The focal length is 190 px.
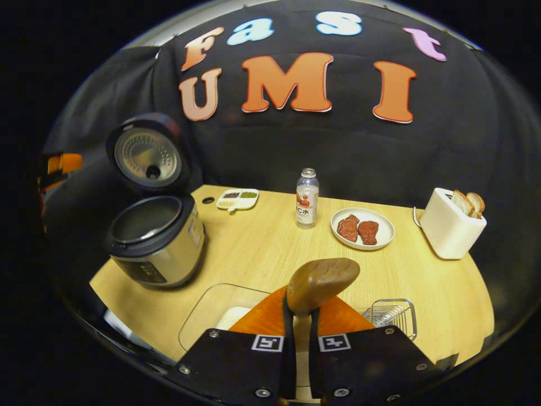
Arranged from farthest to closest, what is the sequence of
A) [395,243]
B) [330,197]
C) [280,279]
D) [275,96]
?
[330,197] > [275,96] > [395,243] > [280,279]

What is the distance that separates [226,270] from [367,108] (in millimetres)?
739

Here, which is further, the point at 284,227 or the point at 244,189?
the point at 244,189

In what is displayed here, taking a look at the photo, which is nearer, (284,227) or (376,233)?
(376,233)

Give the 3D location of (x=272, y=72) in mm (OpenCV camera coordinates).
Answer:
(-20, -582, 536)

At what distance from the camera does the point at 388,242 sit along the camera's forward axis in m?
0.40

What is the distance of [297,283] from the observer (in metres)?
0.09

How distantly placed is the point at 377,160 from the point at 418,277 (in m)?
0.50

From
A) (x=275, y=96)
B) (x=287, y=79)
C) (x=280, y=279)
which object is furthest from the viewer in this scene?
(x=275, y=96)

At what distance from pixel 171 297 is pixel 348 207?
668 mm

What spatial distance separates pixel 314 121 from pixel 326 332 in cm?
70.3

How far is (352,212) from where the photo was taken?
576 mm

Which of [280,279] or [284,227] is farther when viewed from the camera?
[284,227]

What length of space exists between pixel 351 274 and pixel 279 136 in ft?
2.33

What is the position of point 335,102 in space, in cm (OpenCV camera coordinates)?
(22.1, -42.2, 53.4)

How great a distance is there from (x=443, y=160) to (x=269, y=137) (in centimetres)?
74.8

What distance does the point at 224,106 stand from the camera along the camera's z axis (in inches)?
27.37

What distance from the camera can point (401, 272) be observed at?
1.067 feet

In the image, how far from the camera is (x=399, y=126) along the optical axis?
18.95 inches

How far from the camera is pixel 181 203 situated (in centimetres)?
41.2

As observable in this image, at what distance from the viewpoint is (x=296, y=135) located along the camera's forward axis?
66.8 cm

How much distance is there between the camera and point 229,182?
36.91 inches

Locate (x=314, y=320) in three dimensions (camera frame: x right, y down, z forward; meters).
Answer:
(0.023, 0.079, 0.083)
